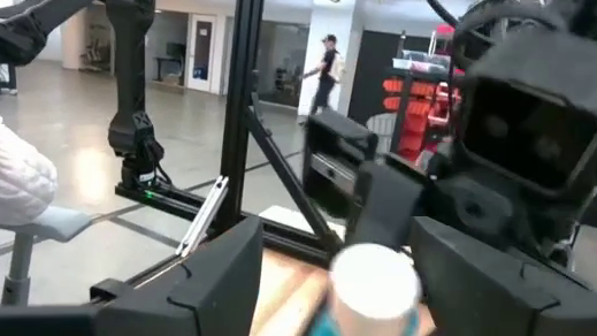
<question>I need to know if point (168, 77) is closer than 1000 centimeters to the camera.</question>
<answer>yep</answer>
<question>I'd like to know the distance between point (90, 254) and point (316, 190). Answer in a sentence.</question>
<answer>The estimated distance from point (316, 190) to point (90, 254) is 222.1 centimeters.</answer>
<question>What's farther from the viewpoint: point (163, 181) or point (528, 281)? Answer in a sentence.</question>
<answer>Given point (163, 181) and point (528, 281), the farther one from the lens is point (163, 181).</answer>
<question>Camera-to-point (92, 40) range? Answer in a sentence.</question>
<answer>The camera is separated from point (92, 40) by 524.2 centimeters.</answer>
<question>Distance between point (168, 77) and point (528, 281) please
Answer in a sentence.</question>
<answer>The actual distance between point (168, 77) and point (528, 281) is close to 588.6 centimeters.</answer>
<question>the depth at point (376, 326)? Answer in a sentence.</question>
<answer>Point (376, 326) lies at roughly 9.5 centimeters from the camera.</answer>
